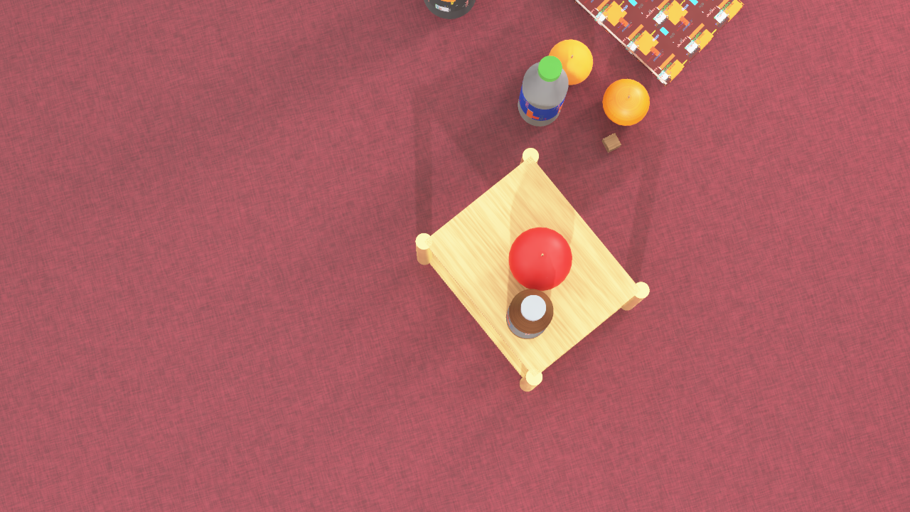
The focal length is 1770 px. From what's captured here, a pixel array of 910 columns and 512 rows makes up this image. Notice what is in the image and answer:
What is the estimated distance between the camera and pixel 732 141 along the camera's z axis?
2452mm

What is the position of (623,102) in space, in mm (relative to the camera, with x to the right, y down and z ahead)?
(229, -208, 2397)

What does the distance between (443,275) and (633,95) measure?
35.6 cm

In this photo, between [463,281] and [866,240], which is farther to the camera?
[866,240]

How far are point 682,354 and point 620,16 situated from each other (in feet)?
1.563

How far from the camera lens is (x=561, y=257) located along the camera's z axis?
219.2 cm

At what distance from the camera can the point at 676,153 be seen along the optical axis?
96.40 inches

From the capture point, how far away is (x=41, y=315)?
2411 mm

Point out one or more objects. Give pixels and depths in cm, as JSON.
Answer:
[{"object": "bottle", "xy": [543, 92], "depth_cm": 228.5}]

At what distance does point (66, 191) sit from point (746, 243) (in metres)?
0.939

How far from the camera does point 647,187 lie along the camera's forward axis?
96.15 inches

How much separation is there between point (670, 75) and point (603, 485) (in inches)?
22.46

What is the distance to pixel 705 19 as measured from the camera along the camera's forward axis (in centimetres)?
245.3

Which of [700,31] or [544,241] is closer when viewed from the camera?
[544,241]

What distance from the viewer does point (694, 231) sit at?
7.990 ft

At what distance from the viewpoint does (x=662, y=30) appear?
2451 millimetres

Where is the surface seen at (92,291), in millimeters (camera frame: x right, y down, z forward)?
(-496, 48, 2415)
